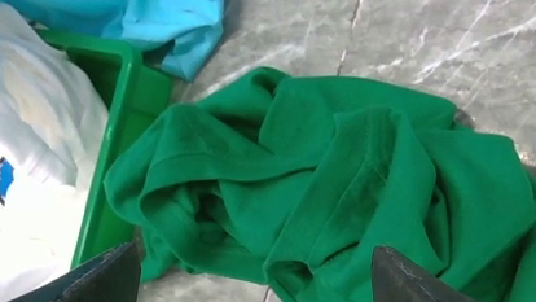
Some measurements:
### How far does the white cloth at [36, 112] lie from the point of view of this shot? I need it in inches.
17.7

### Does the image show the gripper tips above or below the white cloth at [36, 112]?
below

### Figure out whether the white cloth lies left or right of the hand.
left

